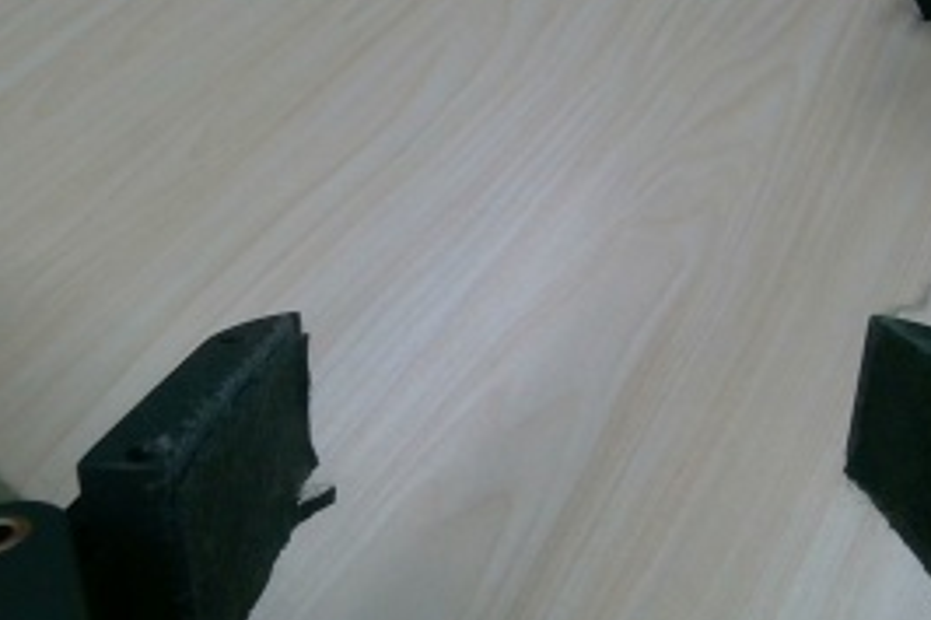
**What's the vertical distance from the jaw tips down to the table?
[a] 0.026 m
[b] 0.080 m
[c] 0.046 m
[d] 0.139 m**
[d]

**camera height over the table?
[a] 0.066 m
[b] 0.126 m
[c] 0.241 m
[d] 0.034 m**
[c]

